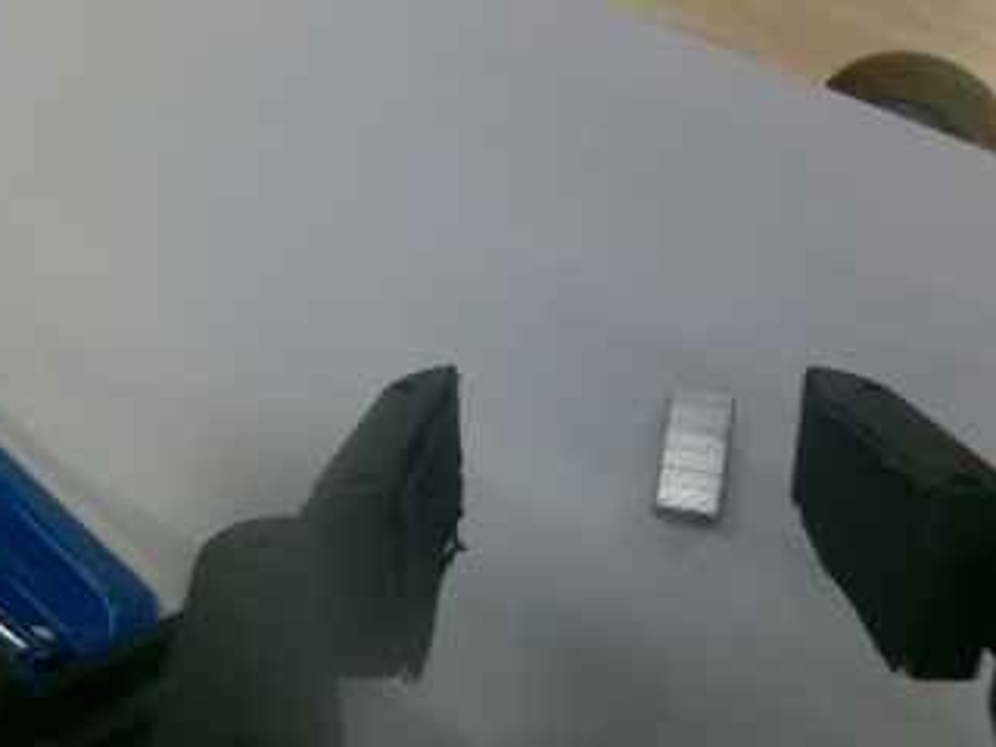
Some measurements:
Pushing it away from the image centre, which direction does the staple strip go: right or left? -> Right.
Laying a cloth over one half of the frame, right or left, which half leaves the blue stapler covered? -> Left.
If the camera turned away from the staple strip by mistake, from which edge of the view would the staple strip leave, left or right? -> Right.
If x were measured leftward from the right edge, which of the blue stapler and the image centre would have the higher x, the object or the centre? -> The object.
